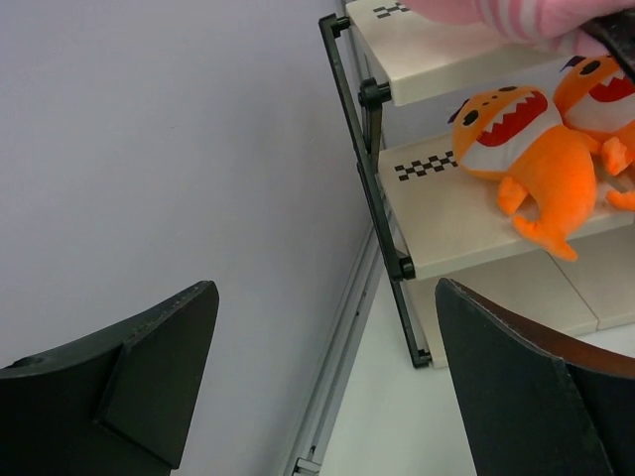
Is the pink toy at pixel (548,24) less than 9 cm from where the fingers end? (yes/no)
No.
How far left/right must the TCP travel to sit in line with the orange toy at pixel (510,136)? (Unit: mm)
About 196 mm right, I think.
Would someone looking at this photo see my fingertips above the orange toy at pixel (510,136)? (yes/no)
No.
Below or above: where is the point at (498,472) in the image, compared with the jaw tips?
In the image, the point at (498,472) is below the jaw tips.
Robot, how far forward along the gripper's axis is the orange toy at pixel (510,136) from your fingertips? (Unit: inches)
The orange toy at pixel (510,136): 10.5 in.
